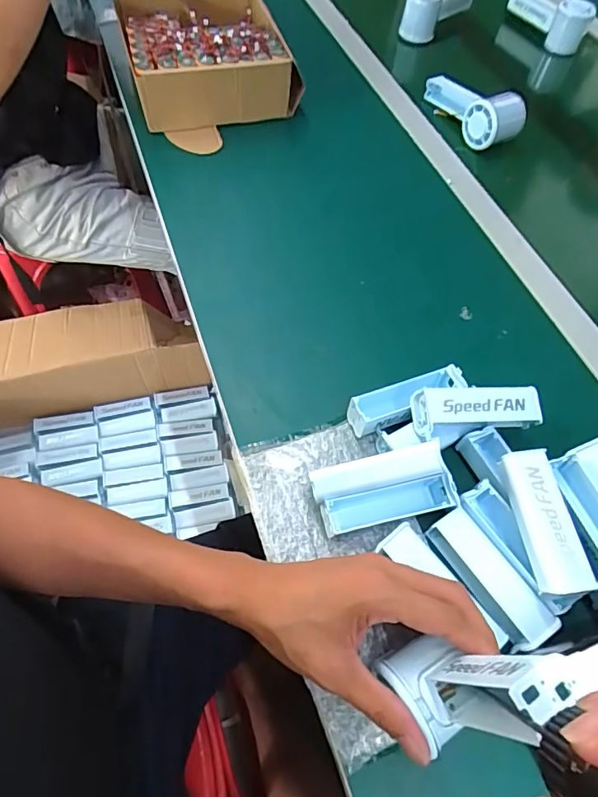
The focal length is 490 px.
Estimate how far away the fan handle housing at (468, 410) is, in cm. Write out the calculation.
Edges: (411, 416), (539, 399)
True size ≈ 10.4 cm
Size in the image = √((539 − 411)² + (416 − 399)²) = 129 px
Depth = focal length × true size ÷ size in the image = 490 × 10.4 ÷ 129 = 39.5 cm
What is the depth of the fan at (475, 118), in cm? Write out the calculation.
Edges: (423, 98), (525, 121)
True size ≈ 14.3 cm
Size in the image = √((525 − 423)² + (121 − 98)²) = 105 px
Depth = focal length × true size ÷ size in the image = 490 × 14.3 ÷ 105 = 66.7 cm
